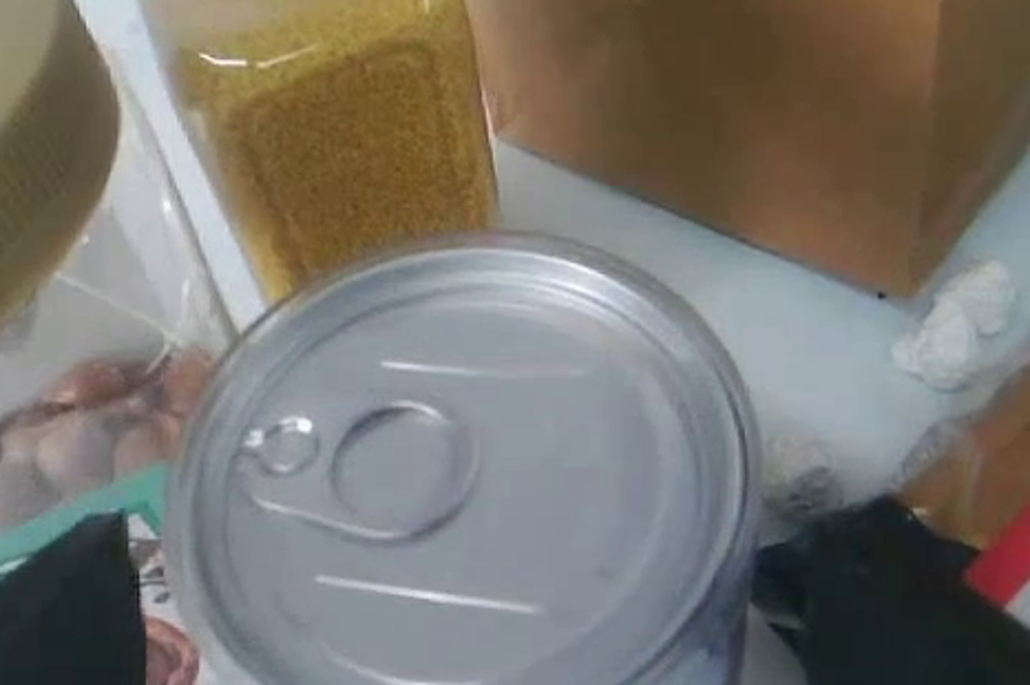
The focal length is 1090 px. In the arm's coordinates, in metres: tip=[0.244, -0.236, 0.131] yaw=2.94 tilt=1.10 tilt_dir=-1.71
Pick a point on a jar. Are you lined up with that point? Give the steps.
Jar: pixel (303, 12)
Going straight down, the gripper lands at: (482, 617)
Error right in the picture ≈ -0.028 m
Error up in the picture ≈ 0.104 m
Picture right, in the arm's axes = (cos(yaw), sin(yaw)) = (cos(2.94), sin(2.94)) = (-0.980, 0.200)
Picture up, in the arm's axes = (-sin(yaw), cos(yaw)) = (-0.200, -0.980)
Move = error right * picture right + error up * picture up = -0.028 * (-0.980, 0.200) + 0.104 * (-0.200, -0.980) = (0.007, -0.108) m
New position = tip + move = (0.244, -0.236) + (0.007, -0.108) = (0.251, -0.344) m
Distance to move = sqrt(0.007^2 + (-0.108)^2) = 0.108 m
Lined up (within 0.02 m)? 0.108 >= 0.02, so no
